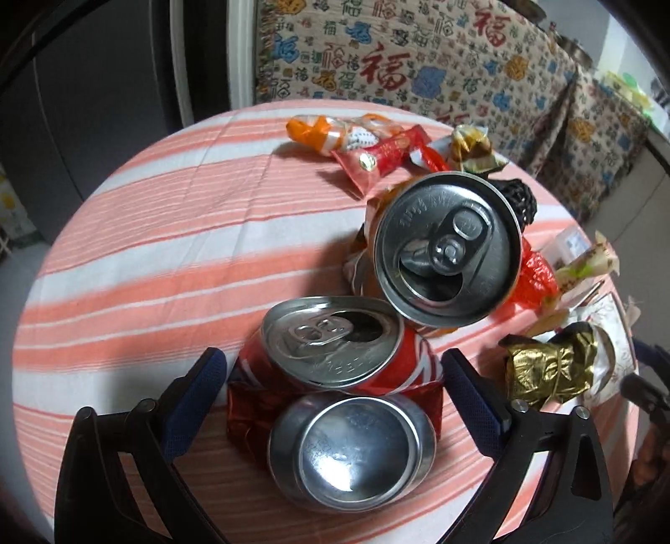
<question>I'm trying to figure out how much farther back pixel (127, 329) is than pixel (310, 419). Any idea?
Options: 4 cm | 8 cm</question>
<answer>4 cm</answer>
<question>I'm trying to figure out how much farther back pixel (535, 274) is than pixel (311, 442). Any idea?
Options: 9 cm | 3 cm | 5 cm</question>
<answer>5 cm</answer>
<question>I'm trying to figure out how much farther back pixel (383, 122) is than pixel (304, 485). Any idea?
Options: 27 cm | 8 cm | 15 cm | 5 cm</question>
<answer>15 cm</answer>
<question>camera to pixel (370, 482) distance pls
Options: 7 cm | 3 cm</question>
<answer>7 cm</answer>
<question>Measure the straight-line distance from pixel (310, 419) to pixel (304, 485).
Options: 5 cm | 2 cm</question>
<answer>2 cm</answer>
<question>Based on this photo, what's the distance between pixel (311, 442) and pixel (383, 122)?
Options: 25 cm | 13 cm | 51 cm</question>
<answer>25 cm</answer>
